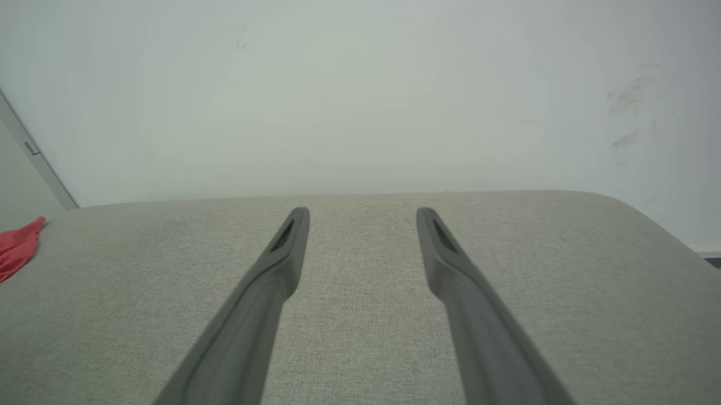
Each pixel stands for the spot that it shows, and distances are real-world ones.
How far would I have to move to get from pixel (103, 93) to pixel (602, 102) in a straight line?
40.6in
depth from camera for pixel (204, 190)
27.3in
Find the depth of pixel (106, 175).
27.9in
how far away is pixel (106, 190) from the camera in this shot
29.0in
Along the viewing direction, how far away is pixel (461, 311)?
2.7in
30in — is pixel (602, 102) closer than that to the camera? Answer yes or no.
yes
